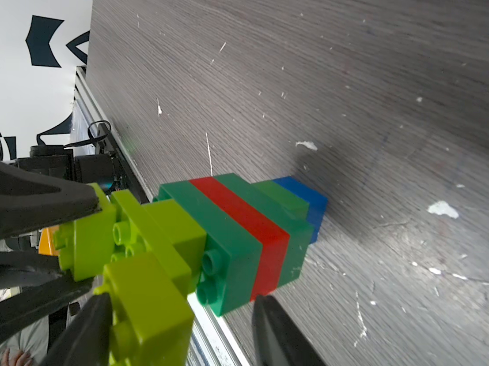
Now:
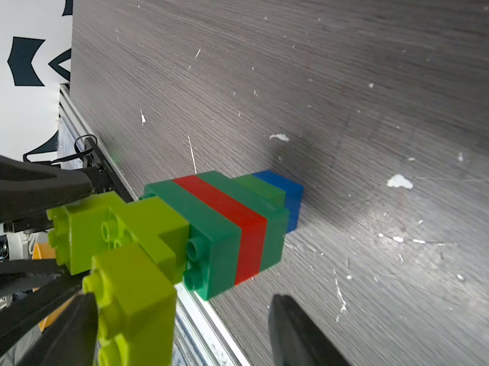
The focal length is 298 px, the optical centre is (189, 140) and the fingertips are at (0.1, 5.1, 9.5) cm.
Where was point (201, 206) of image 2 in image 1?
[220, 214]
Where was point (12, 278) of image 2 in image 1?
[13, 271]
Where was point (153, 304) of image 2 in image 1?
[168, 329]
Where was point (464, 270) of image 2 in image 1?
out of view
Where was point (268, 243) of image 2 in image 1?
[289, 259]
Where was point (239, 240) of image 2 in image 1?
[259, 256]
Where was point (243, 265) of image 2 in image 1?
[260, 280]
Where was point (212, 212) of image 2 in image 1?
[232, 223]
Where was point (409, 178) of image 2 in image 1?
[455, 207]
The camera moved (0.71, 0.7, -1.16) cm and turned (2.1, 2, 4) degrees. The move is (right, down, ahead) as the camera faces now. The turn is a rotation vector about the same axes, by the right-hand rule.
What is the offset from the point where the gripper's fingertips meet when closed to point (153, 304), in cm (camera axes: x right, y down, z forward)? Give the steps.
Match in image 1: (168, 329)
Lens distortion: small
Without the rotation = (168, 329) rotated by (-2.1, -2, -4) degrees = (171, 347)
Disparity in y = 347 - 304 = 43 px
Pixels from centre = 347 - 140 = 207 px
Depth = (focal length * move down - pixels from centre * move ahead) / disparity = (298 * 0.7 - 207 * (-1.16)) / 43 = (208.6 - (-240.12)) / 43 = 448.72 / 43 = 10.4 cm
Right of the camera: about -1.3 cm
Down from the camera: about 5.4 cm
Offset = (right, down, depth) - fingertips = (-1.3, 5.4, 10.4) - (0.1, 5.1, 9.5) = (-1.4, 0.3, 0.9) cm
Would the fingertips close on that exact spot? maybe
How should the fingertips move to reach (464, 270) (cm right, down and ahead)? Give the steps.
Match in image 1: out of view, so can't triangulate
Depth by eye: about 13.7 cm
Right of the camera: about 12.7 cm
Down from the camera: about 5.6 cm
Offset = (right, down, depth) - fingertips = (12.7, 5.6, 13.7) - (0.1, 5.1, 9.5) = (12.6, 0.5, 4.2) cm
Would the fingertips close on that exact spot? no
